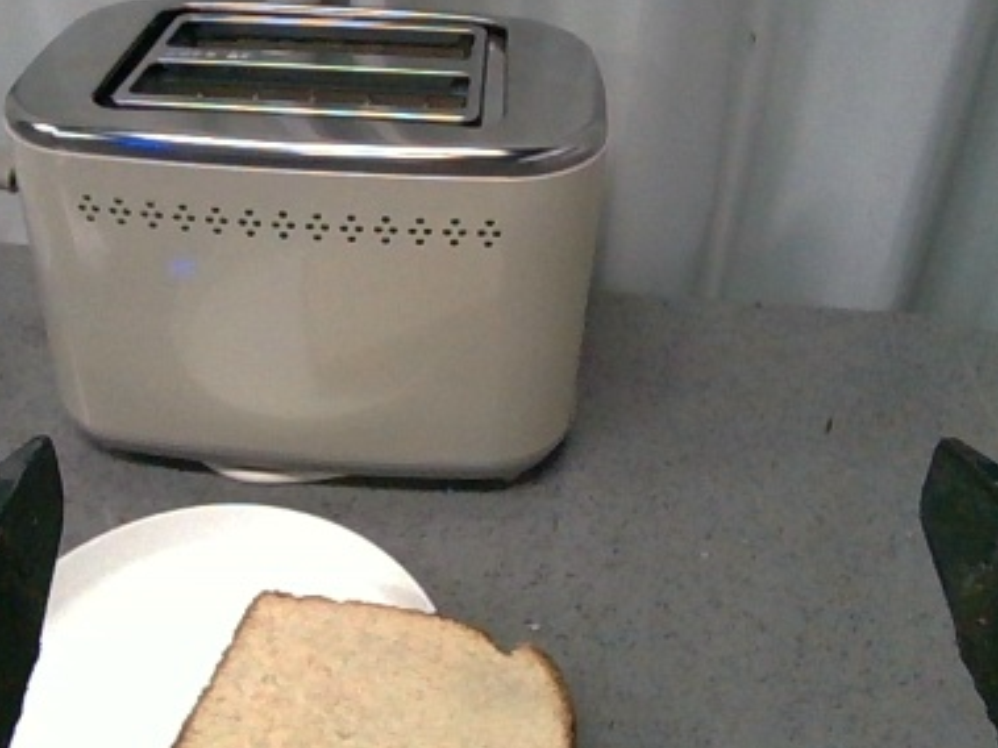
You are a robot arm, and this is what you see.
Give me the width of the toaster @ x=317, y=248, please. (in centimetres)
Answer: 23.6 centimetres wide.
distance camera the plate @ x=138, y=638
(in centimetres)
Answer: Around 42.0 centimetres.
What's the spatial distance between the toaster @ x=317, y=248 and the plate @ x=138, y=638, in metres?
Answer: About 0.173 metres apart.
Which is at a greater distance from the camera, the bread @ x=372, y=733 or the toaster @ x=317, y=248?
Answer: I think the toaster.
